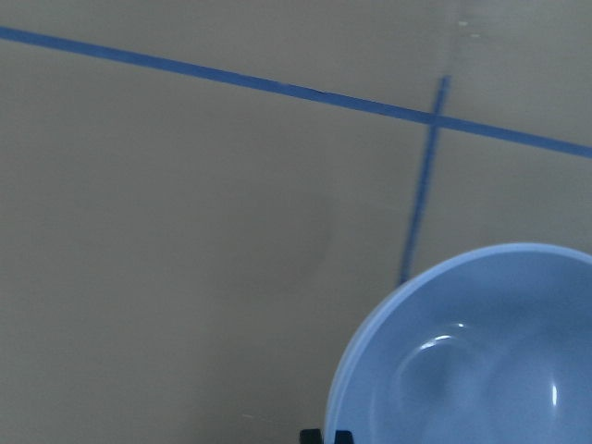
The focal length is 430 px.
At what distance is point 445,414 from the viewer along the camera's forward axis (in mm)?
194

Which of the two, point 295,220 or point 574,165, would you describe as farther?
point 574,165

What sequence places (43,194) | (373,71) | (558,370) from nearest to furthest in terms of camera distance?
(558,370) < (43,194) < (373,71)

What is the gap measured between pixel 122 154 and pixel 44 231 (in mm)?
85

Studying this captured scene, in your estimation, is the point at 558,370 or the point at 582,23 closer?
the point at 558,370

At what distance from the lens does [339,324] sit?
1.180ft

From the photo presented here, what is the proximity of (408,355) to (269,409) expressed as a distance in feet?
0.637

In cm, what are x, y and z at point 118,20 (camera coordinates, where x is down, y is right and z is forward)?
(-16.2, -14.2, 34.2)

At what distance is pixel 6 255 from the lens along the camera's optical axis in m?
0.333

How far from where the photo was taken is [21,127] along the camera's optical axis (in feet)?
1.097

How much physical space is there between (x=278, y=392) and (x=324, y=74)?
267mm

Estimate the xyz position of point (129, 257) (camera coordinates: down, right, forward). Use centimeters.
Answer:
(2.7, -13.3, 34.3)

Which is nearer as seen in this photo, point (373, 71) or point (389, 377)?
point (389, 377)

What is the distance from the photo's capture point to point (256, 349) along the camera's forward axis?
35.3 cm

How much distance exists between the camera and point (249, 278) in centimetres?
35.3

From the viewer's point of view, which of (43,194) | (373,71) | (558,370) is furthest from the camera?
(373,71)

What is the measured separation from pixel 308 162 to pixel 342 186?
3.5 cm

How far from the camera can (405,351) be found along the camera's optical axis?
7.85 inches

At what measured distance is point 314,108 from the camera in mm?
359

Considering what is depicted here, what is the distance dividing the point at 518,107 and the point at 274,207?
233 millimetres

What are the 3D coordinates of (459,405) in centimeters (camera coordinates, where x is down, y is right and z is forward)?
(8.3, 7.4, 19.5)

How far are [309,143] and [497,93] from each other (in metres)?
0.172

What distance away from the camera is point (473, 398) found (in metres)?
0.196
